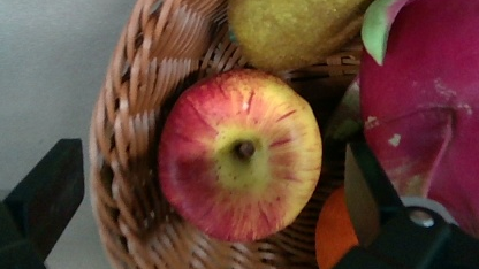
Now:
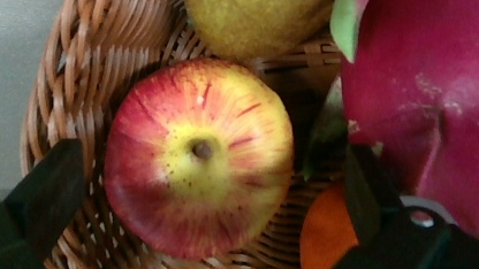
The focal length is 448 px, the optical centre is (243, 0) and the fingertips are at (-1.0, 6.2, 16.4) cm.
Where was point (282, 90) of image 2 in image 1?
[308, 96]
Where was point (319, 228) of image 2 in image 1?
[331, 221]
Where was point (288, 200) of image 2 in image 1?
[314, 194]
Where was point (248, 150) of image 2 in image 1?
[285, 149]
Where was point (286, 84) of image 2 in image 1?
[310, 91]
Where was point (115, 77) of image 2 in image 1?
[166, 84]
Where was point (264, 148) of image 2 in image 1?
[299, 148]
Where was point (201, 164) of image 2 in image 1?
[245, 161]
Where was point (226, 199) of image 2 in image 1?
[266, 191]
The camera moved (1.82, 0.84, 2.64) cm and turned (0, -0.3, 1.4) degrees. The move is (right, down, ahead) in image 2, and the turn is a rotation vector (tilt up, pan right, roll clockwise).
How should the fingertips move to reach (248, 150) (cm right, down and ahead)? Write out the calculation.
Match in image 1: (285, 149)
Lens distortion: small
With the camera's turn undone = (285, 149) rotated by (0, 0.3, -1.4) degrees = (291, 148)
Shift in x = 291 - 248 = 43 px
Pixels from centre = 291 - 243 = 48 px
Depth = (focal length * move right - pixels from centre * move ahead) / shift = (448 * 1.82 - 48 * 2.64) / 43 = (815.36 - 126.72) / 43 = 688.64 / 43 = 16.0 cm
Right of the camera = (x - centre x) * depth / focal length = (248 - 243) * 16.0 / 448 = 0.2 cm
Down from the camera = (y - centre y) * depth / focal length = (150 - 0) * 16.0 / 448 = 5.4 cm
From the fingertips = (right, down, depth) - fingertips = (0.2, 5.4, 16.0) - (-1.0, 6.2, 16.4) = (1.2, -0.8, -0.4) cm
Between the fingers? yes
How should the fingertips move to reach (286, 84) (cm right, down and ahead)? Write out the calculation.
Match in image 1: (310, 91)
Lens distortion: small
With the camera's turn undone = (310, 91) rotated by (0, 0.3, -1.4) degrees = (315, 89)
Shift in x = 315 - 286 = 29 px
Pixels from centre = 315 - 243 = 72 px
Depth = (focal length * move right - pixels from centre * move ahead) / shift = (448 * 1.82 - 72 * 2.64) / 29 = (815.36 - 190.08) / 29 = 625.28 / 29 = 21.6 cm
Right of the camera = (x - centre x) * depth / focal length = (286 - 243) * 21.6 / 448 = 2.1 cm
Down from the camera = (y - centre y) * depth / focal length = (84 - 0) * 21.6 / 448 = 4.0 cm
From the fingertips = (right, down, depth) - fingertips = (2.1, 4.0, 21.6) - (-1.0, 6.2, 16.4) = (3.1, -2.2, 5.2) cm
Between the fingers? no
